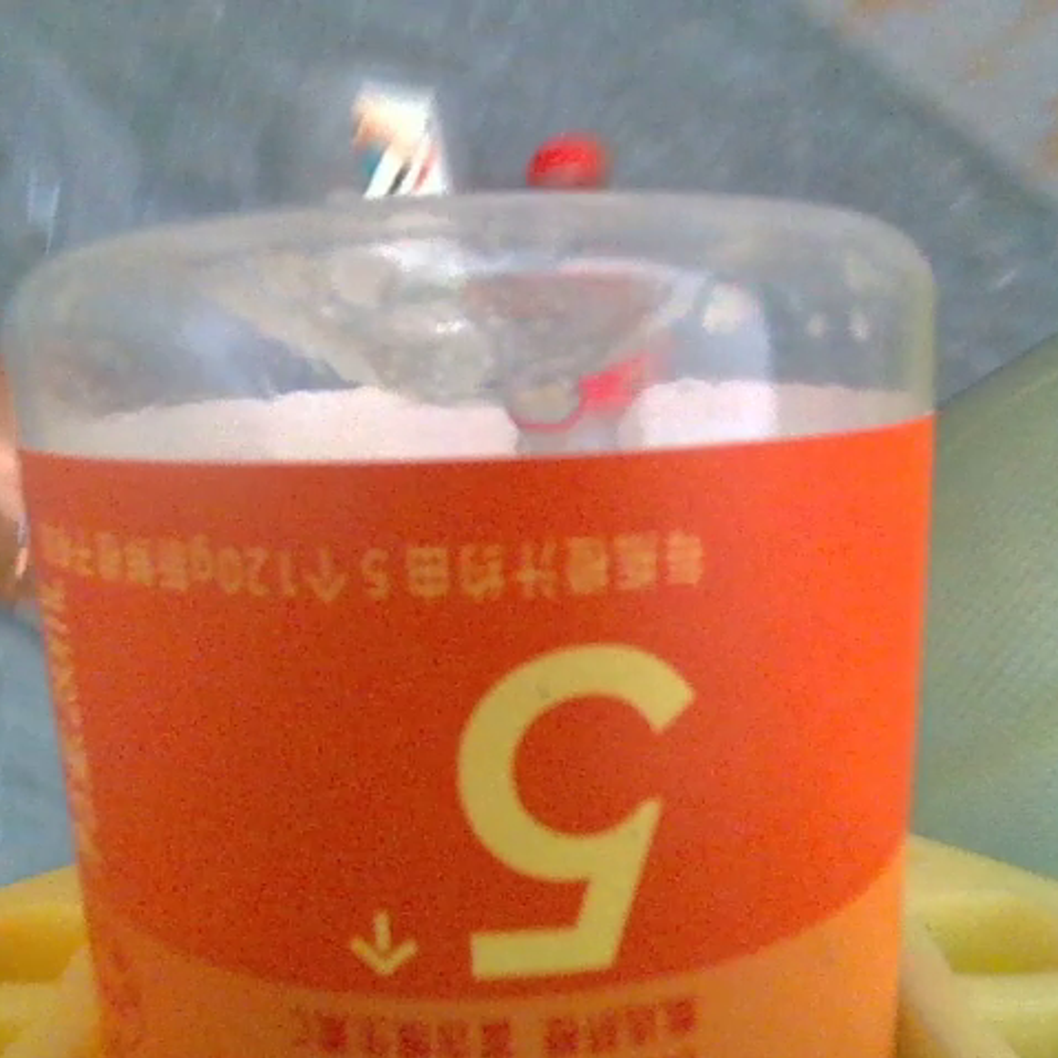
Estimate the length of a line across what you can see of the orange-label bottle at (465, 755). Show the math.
True size ≈ 5.5 cm
Edge pixels: (67, 770), (910, 739)
Size in the image = sqrt((910 - 67)^2 + (770 - 739)^2) = 844 px
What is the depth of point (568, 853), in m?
0.046
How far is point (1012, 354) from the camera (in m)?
0.454
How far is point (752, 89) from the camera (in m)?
0.443
